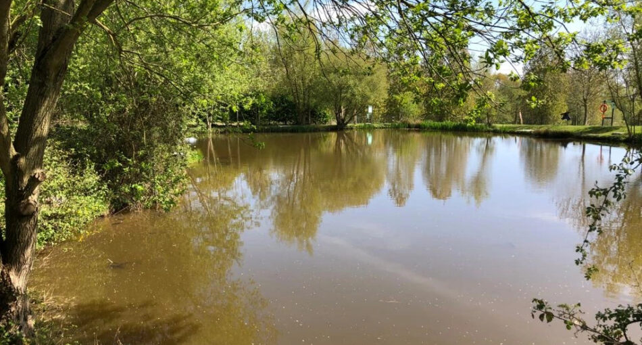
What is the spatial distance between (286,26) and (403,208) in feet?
21.3

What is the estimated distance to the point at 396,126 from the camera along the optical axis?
42.7 meters

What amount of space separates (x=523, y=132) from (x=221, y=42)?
101 feet

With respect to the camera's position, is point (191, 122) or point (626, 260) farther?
point (191, 122)

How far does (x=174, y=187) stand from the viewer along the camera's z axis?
25.4ft

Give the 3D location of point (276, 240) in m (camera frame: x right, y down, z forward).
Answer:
(-0.80, 1.23, 7.54)

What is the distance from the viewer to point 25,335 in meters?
3.18

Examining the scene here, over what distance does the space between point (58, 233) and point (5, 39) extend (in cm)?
403

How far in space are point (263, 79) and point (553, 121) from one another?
78.3 ft

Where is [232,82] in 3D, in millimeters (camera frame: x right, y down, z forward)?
(-2899, -2943, 13539)

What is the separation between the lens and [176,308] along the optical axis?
4.98 m

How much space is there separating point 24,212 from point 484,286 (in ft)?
17.2

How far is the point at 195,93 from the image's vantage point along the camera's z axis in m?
4.11

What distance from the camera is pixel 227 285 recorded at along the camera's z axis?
567 cm

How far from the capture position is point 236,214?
9.30 m

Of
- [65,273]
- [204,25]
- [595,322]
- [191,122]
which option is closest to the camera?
[204,25]

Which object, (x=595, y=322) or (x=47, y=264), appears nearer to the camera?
(x=595, y=322)

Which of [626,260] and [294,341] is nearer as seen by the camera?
[294,341]

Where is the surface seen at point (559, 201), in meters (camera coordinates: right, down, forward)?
(5.97, 0.73, 10.38)

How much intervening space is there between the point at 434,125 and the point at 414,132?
421 centimetres

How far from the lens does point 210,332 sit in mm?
4500

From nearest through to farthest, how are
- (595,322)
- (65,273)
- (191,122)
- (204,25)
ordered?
(204,25) → (595,322) → (65,273) → (191,122)

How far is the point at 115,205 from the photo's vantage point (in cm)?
855
